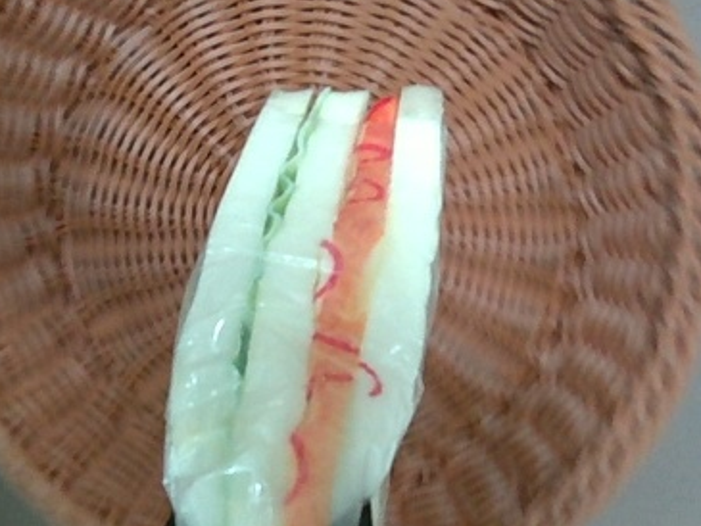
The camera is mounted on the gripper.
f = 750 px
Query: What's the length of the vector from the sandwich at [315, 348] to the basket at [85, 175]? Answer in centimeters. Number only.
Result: 20.6
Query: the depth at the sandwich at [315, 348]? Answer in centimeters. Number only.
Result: 14.1
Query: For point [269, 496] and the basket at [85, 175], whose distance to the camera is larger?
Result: basket at [85, 175]
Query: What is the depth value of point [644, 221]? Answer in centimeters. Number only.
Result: 27.0
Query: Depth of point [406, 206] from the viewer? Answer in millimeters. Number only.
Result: 156
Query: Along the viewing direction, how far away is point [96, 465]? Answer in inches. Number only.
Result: 11.7
